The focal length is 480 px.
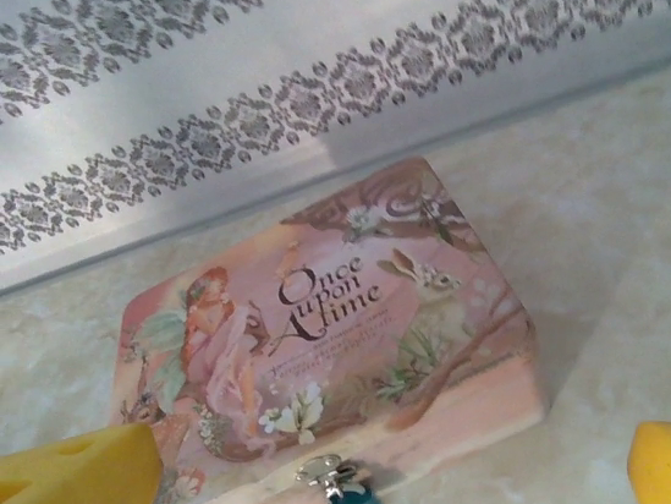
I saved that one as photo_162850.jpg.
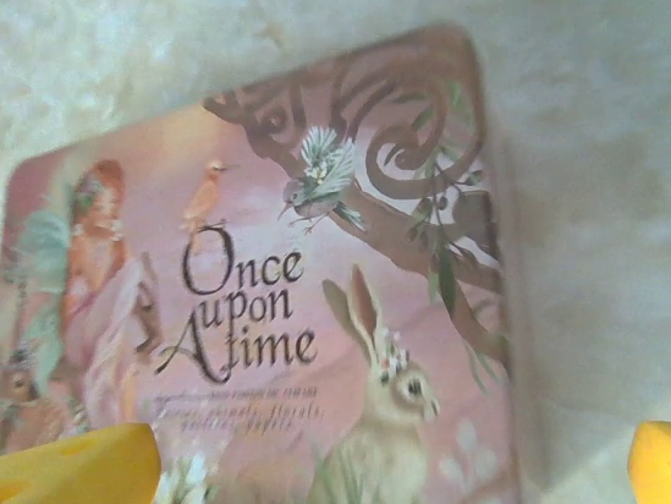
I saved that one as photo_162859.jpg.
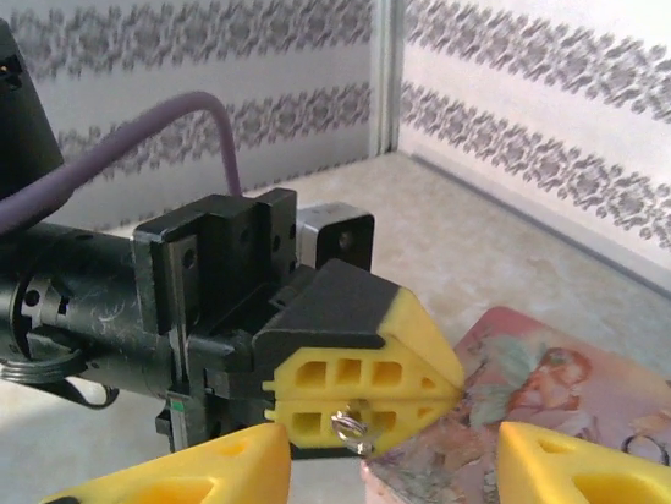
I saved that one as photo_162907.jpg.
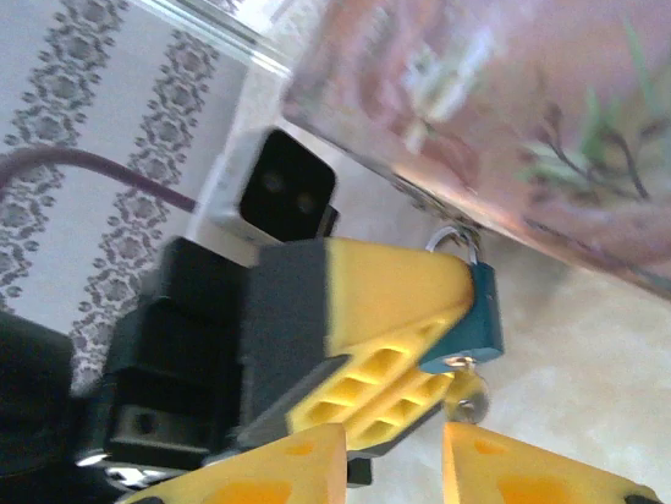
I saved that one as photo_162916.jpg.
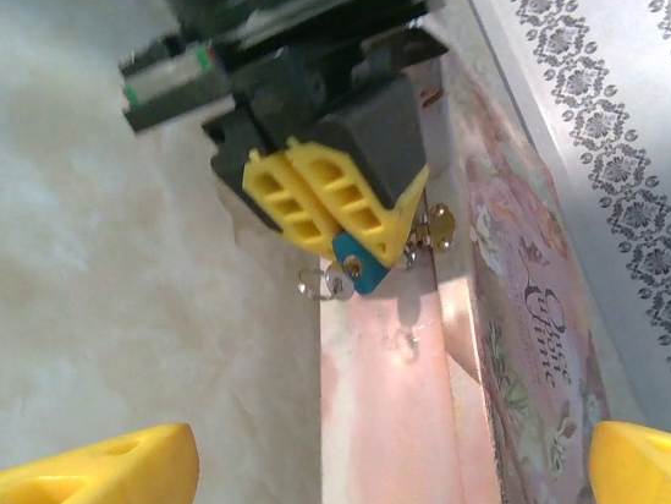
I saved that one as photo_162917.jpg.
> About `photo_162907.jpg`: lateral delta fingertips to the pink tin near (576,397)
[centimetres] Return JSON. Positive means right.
{"right_cm": 12.1}
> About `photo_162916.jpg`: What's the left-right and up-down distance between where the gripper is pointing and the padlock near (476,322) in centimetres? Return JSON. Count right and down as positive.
{"right_cm": 2.1, "down_cm": -0.6}
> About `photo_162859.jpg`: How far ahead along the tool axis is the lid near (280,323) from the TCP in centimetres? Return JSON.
{"estimate_cm": 7.3}
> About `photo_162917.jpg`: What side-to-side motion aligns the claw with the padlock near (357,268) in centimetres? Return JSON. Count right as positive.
{"right_cm": -1.3}
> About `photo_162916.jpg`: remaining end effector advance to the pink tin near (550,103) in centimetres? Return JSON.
{"estimate_cm": 2.4}
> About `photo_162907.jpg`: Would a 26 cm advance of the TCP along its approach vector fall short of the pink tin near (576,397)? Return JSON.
{"estimate": false}
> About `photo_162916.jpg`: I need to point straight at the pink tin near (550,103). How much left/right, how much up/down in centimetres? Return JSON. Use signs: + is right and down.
{"right_cm": 2.9, "down_cm": -6.1}
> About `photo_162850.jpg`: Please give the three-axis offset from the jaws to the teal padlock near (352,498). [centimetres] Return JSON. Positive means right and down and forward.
{"right_cm": -2.0, "down_cm": 14.6, "forward_cm": 10.4}
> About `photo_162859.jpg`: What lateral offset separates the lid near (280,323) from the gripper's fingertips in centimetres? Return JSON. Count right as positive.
{"right_cm": -3.9}
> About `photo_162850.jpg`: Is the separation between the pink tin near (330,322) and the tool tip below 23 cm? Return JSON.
{"estimate": true}
